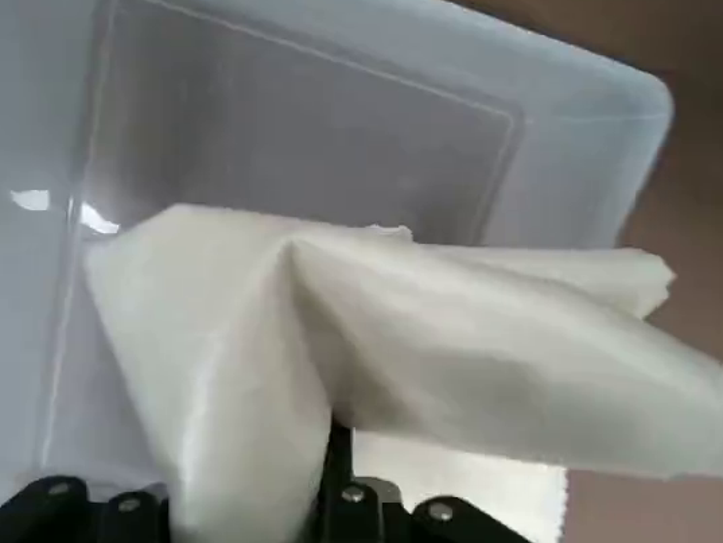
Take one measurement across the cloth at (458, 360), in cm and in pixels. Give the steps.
Physical size ~ 13.4 cm
Edges: (140, 415), (650, 327)
Size in pixels = sqrt((650 - 140)**2 + (415 - 327)**2) = 518 px
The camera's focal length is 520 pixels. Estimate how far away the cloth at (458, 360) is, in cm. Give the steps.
Depth = focal length * physical size / size in pixels = 520 * 13.4 / 518 = 13.5 cm
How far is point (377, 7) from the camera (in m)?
0.189
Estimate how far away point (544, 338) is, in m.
0.136
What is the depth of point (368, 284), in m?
0.140
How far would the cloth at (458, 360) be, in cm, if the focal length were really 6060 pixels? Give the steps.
Depth = focal length * physical size / size in pixels = 6060 * 13.4 / 518 = 156.8 cm
